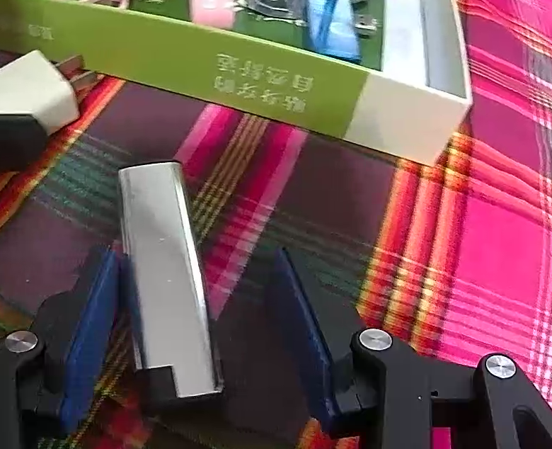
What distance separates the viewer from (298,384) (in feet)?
0.386

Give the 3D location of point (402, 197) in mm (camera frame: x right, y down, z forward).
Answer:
(46, -8, 153)

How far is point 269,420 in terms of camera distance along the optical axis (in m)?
0.111

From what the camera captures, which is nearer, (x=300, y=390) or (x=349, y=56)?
(x=300, y=390)

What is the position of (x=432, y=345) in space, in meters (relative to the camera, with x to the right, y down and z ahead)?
(0.050, 0.039, 0.128)

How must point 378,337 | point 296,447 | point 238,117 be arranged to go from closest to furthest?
point 378,337 < point 296,447 < point 238,117

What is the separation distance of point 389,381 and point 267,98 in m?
0.108

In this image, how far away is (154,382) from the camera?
102 millimetres

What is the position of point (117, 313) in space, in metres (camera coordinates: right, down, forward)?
(-0.044, 0.027, 0.118)

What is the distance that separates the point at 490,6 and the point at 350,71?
18.3cm

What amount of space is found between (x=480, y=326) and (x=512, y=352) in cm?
1.6

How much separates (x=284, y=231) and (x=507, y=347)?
88 millimetres

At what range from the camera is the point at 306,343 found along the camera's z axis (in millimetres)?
93

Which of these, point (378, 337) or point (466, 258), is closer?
point (378, 337)

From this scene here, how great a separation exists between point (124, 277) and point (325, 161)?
0.265 ft

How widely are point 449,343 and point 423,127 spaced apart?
7.2 centimetres

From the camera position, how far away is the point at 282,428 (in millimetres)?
111

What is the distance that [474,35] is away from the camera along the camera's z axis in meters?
0.217

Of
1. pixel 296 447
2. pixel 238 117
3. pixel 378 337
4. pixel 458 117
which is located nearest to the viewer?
pixel 378 337

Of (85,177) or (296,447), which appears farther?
(85,177)

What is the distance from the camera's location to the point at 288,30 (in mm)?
188

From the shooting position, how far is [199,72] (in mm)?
147

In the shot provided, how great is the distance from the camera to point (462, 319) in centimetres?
13.4
